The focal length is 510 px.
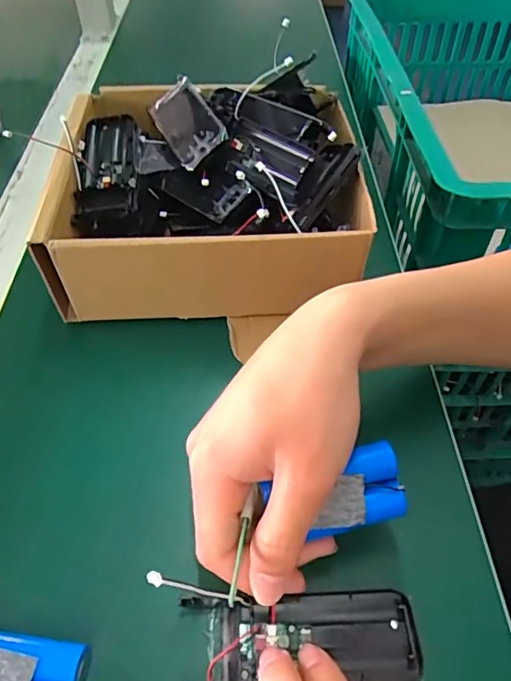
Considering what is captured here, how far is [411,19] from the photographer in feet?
2.13

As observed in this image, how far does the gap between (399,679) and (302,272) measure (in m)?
0.22

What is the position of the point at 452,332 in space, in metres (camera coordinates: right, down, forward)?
(0.104, -0.004, 0.268)

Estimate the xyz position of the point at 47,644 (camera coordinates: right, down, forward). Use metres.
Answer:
(-0.089, 0.131, 0.218)

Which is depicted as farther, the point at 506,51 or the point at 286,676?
the point at 506,51

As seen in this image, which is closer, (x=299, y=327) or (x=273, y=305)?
(x=299, y=327)

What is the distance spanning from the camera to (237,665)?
221mm

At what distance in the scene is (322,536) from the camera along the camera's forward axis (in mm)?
238

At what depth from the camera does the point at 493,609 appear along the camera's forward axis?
25.9 centimetres

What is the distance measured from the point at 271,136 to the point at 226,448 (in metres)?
0.24

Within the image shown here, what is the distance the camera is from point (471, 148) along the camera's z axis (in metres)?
0.78

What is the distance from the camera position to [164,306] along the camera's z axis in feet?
1.13

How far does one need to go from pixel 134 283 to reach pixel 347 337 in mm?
158

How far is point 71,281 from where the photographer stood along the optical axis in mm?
319

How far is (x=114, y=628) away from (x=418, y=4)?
0.73 meters

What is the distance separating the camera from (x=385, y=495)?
237 mm

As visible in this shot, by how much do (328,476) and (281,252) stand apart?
0.15m

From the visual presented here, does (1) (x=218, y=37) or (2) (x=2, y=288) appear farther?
(1) (x=218, y=37)

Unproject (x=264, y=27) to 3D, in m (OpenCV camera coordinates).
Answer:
(0.016, -0.552, 0.896)

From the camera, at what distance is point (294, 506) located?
0.21 meters

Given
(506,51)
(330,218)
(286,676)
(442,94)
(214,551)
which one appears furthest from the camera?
(442,94)

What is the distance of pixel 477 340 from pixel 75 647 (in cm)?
24.7

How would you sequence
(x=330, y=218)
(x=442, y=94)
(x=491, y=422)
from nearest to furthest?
1. (x=330, y=218)
2. (x=491, y=422)
3. (x=442, y=94)
